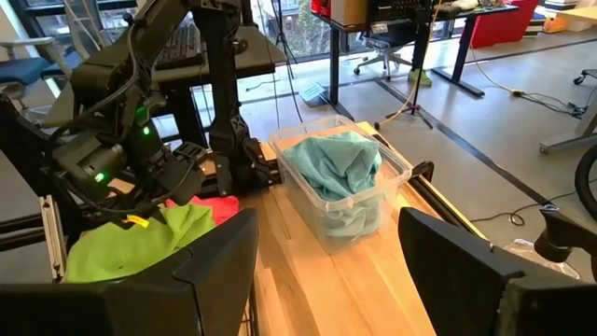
Which has the lower depth value, the point at (123, 62) or the point at (200, 51)?
[A] the point at (123, 62) [B] the point at (200, 51)
Answer: A
Which has the lower depth value, the point at (197, 218) or the point at (57, 21)?
[A] the point at (197, 218) [B] the point at (57, 21)
Answer: A
Which has the lower depth value, the point at (489, 91) or the point at (478, 125)?
[A] the point at (489, 91) [B] the point at (478, 125)
Answer: B
please estimate depth for the point at (415, 21)
[A] 222 centimetres [B] 33 centimetres [C] 118 centimetres [D] 63 centimetres
Answer: A
The point at (197, 218) to the point at (415, 21), how far?
[A] 227 centimetres [B] 124 centimetres
Answer: A
